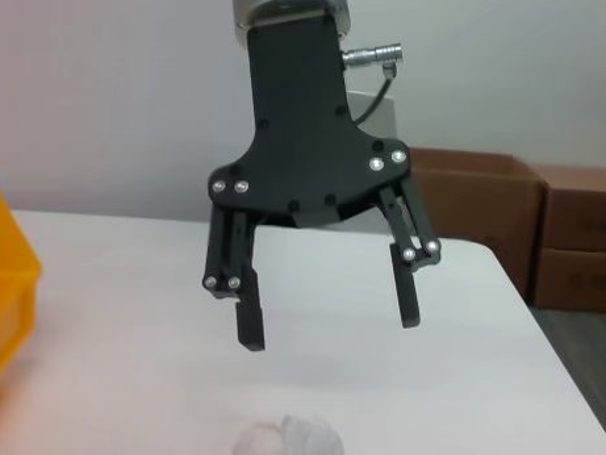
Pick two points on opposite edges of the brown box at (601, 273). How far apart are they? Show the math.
True size: about 19.3 cm
Edges: (600, 310), (603, 253)
Apparent size = sqrt((603 - 600)^2 + (310 - 253)^2) = 57 px
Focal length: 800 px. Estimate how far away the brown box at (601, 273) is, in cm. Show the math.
Distance = focal length * true size / apparent size = 800 * 19.3 / 57 = 270.9 cm
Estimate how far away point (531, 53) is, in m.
2.858
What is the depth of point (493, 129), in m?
2.909
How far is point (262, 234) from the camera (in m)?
0.751
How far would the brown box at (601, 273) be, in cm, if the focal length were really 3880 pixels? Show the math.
Distance = focal length * true size / apparent size = 3880 * 19.3 / 57 = 1313.8 cm
